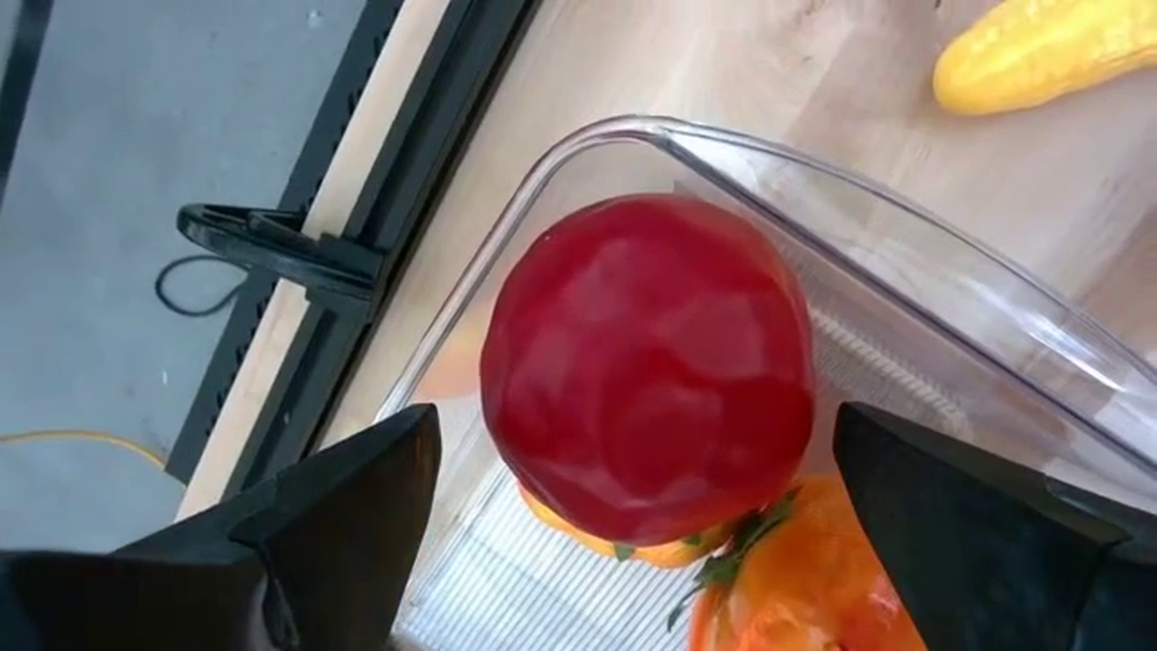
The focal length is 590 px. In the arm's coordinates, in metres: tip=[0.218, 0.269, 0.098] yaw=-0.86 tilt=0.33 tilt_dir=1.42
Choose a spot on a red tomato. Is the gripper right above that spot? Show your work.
Red tomato: pixel (653, 371)
Spot straight below the gripper: (638, 434)
Error right in the picture ≈ 0.004 m
Error up in the picture ≈ 0.014 m
Picture right, in the arm's axes = (cos(yaw), sin(yaw)) = (cos(-0.86), sin(-0.86)) = (0.652, -0.758)
Picture up, in the arm's axes = (-sin(yaw), cos(yaw)) = (0.758, 0.652)
Move = error right × picture right + error up × picture up = 0.004 × (0.652, -0.758) + 0.014 × (0.758, 0.652) = (0.013, 0.006) m
Target = tip + move = (0.218, 0.269) + (0.013, 0.006) = (0.231, 0.275) m
Distance to move = √(0.013² + 0.006²) = 0.014 m
Lined up (within 0.02 m)? 0.014 < 0.02, so yes
